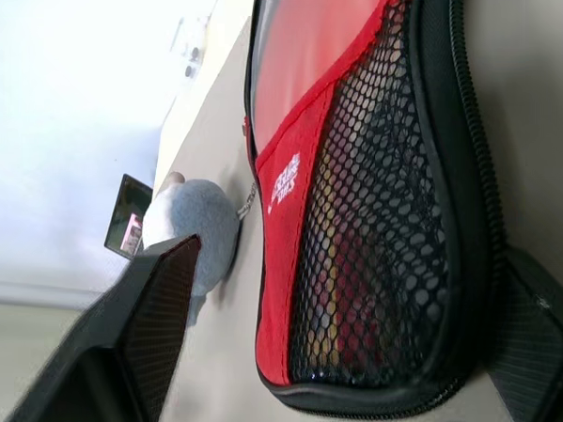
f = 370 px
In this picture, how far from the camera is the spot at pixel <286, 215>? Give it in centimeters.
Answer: Around 14.9 centimeters.
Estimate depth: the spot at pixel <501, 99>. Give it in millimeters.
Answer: Around 106 millimeters.
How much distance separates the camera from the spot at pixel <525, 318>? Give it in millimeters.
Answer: Around 72 millimeters.
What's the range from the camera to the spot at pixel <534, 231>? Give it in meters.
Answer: Around 0.091 meters.
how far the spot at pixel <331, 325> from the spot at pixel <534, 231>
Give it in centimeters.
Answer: Around 6.0 centimeters.
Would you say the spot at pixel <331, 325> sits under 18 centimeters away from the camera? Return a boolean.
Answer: True
